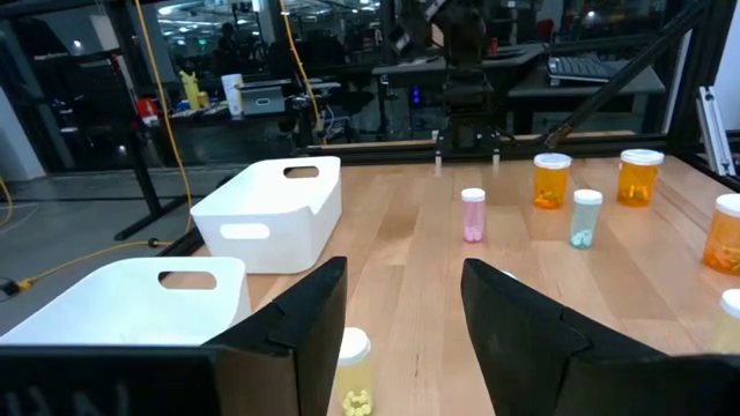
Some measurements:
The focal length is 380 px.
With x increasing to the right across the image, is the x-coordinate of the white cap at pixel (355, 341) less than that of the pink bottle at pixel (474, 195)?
yes
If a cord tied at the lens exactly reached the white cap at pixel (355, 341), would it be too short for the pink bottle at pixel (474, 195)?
yes
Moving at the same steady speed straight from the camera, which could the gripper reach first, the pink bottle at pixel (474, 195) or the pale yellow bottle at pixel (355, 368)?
the pale yellow bottle
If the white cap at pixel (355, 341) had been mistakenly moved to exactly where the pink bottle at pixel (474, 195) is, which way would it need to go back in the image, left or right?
left
